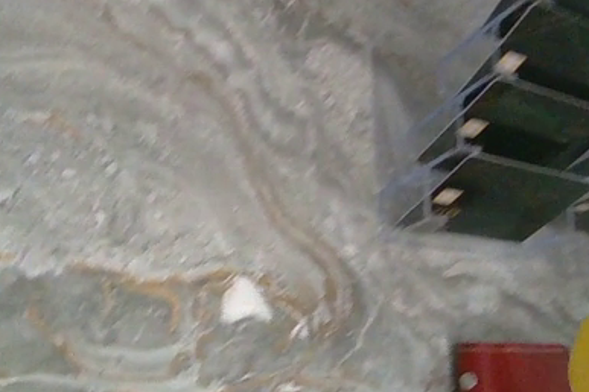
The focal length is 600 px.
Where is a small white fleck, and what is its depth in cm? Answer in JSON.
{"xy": [244, 298], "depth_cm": 23.1}
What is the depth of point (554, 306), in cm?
31.9
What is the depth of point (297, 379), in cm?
23.2
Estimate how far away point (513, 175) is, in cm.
25.9
